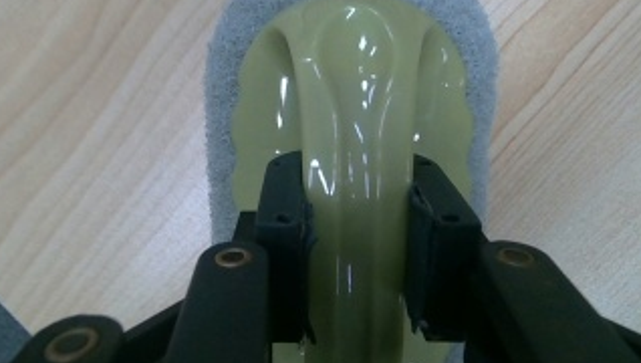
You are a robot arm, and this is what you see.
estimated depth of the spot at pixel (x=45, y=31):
6 inches
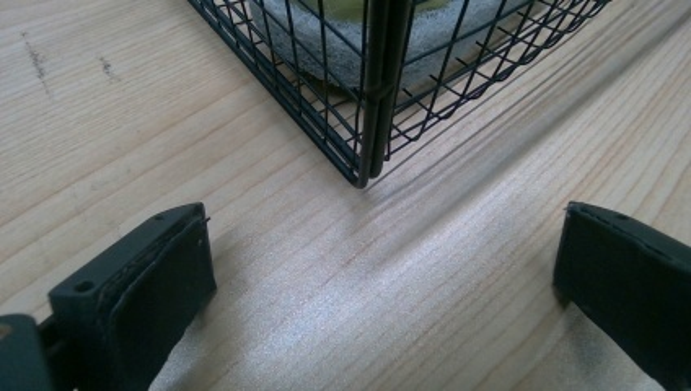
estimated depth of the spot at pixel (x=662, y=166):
5 inches
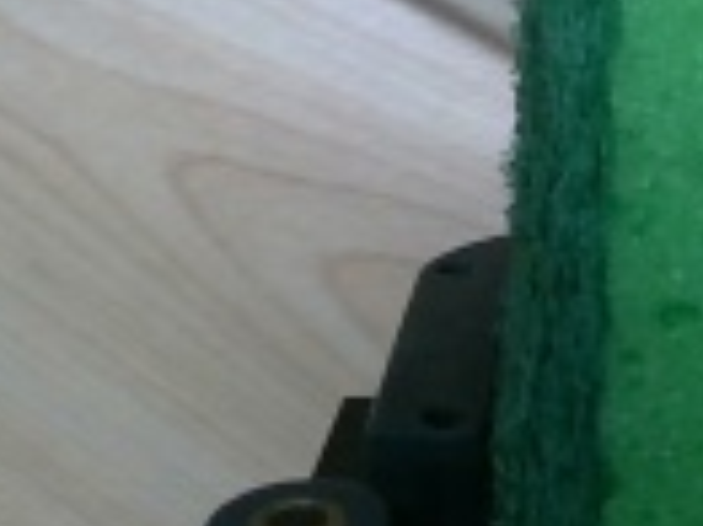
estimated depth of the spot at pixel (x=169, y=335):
7 inches
